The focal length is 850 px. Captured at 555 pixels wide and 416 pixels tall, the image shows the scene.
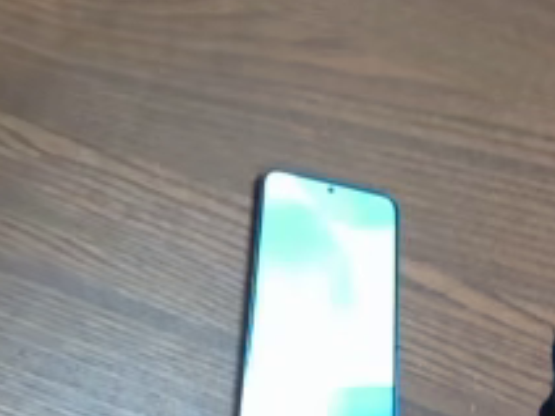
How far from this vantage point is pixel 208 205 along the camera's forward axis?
1.449ft

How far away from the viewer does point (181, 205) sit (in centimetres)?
43.6

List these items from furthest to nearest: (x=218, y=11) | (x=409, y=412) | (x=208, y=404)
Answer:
(x=218, y=11)
(x=409, y=412)
(x=208, y=404)

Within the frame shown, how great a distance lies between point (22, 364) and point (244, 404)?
0.105 metres

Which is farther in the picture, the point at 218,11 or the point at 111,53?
the point at 218,11

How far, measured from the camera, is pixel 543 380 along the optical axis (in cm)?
47.9

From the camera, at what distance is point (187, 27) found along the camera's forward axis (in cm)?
47.8

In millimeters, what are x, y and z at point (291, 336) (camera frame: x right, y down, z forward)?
(5, 62, 429)

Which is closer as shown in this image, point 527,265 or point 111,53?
point 111,53

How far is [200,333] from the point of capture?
41.5 cm

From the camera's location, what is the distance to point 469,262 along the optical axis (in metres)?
0.489

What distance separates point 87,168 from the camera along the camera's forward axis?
1.387ft

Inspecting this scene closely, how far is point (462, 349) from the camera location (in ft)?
1.533

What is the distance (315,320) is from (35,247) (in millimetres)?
142

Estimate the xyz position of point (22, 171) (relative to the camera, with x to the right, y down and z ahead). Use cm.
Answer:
(-12.6, -1.8, 40.8)

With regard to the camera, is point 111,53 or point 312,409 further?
point 111,53

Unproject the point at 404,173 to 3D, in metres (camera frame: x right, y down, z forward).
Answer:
(0.066, -0.019, 0.495)

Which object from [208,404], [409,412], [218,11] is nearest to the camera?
[208,404]

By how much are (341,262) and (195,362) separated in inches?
3.70

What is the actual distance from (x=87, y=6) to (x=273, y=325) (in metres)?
0.199

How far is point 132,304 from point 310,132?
0.145m

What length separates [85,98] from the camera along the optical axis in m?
0.437

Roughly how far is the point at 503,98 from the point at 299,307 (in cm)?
19.8
